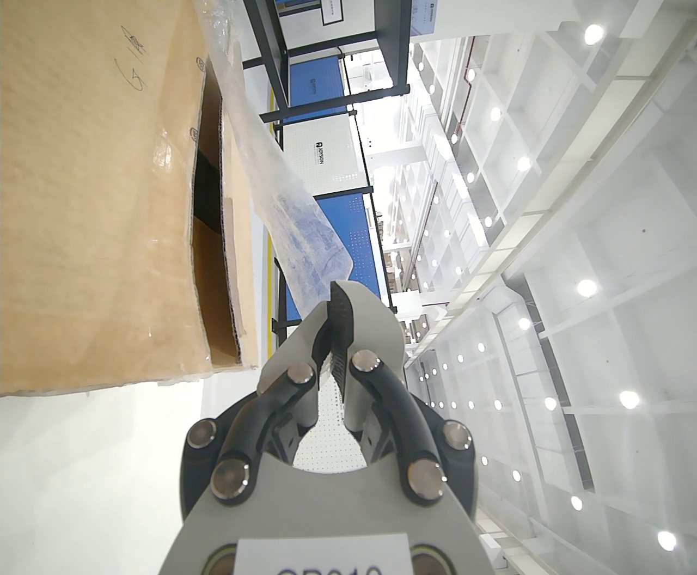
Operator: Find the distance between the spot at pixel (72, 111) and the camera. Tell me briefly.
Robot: Maybe 3.8 inches.
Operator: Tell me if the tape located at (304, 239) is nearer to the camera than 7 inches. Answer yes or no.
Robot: Yes
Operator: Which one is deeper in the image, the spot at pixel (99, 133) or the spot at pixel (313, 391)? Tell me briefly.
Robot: I'd go with the spot at pixel (99, 133).
